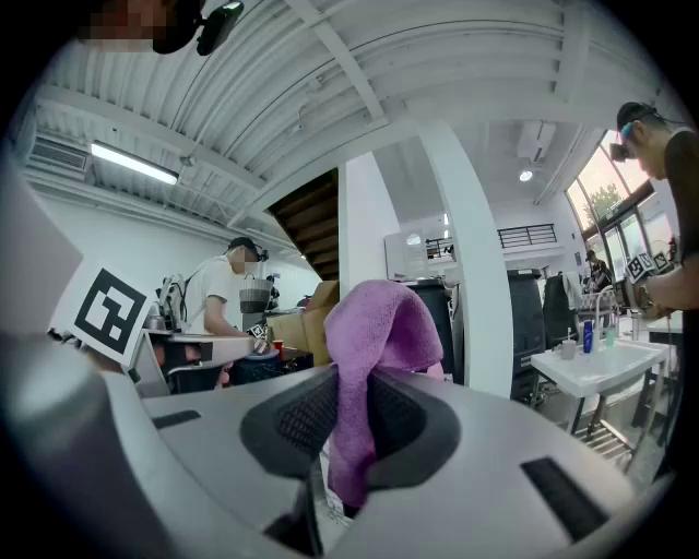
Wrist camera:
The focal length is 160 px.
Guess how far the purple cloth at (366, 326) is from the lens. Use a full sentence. The camera sees the purple cloth at (366, 326) at a depth of 4.0 in.
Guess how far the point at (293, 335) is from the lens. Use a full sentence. The camera sees the point at (293, 335) at a depth of 47.1 in.
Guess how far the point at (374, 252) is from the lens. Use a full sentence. The camera sees the point at (374, 252) at a depth of 72.9 in.
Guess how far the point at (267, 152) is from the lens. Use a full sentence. The camera sees the point at (267, 152) at a depth of 58.5 in.
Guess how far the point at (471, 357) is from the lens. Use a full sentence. The camera sees the point at (471, 357) at a depth of 24.9 in.
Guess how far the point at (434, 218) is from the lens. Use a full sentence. The camera sees the point at (434, 218) at a depth of 175.1 in.
